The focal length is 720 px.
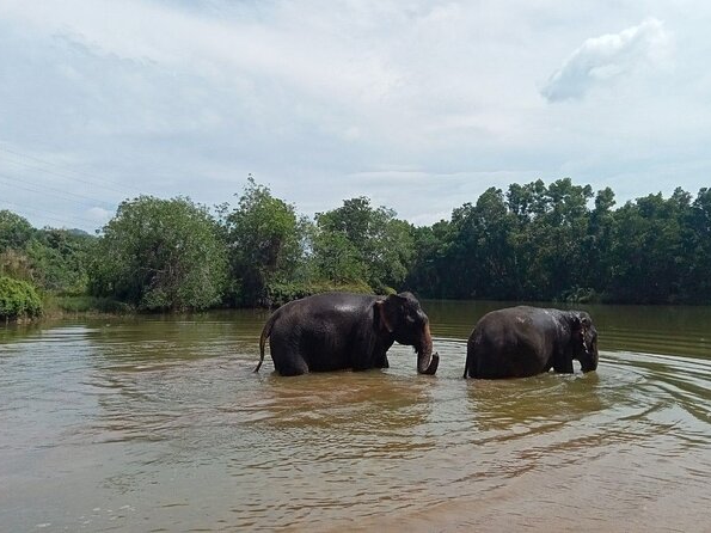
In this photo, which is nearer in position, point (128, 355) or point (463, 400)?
point (463, 400)

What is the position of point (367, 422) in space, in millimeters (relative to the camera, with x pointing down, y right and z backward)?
(2013, 155, -9288)

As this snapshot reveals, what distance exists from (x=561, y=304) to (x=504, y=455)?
7007 cm

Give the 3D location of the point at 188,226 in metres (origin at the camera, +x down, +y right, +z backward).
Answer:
(-2.69, -11.23, -48.53)

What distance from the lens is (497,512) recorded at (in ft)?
19.0

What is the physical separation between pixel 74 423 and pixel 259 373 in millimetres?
5130

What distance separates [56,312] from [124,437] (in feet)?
102

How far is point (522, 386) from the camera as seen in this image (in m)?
12.4

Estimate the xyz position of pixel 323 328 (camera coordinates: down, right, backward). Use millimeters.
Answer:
(1196, -626, -13990)

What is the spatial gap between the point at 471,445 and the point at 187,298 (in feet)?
139

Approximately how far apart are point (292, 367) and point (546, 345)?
4.90 m

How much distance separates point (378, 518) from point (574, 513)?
1594mm

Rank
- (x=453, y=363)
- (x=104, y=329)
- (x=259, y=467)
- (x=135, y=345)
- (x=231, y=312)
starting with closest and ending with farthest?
(x=259, y=467), (x=453, y=363), (x=135, y=345), (x=104, y=329), (x=231, y=312)

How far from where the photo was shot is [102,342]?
70.3ft

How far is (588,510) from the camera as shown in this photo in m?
5.84

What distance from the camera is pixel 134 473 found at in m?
6.84

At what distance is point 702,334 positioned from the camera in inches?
1035

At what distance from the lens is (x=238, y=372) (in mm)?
14287

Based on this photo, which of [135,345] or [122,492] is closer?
[122,492]

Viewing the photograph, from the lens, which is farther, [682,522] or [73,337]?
[73,337]

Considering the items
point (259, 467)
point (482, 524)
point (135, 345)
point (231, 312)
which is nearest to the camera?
point (482, 524)

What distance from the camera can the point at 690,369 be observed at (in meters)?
15.0

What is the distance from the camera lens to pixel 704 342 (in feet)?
73.4
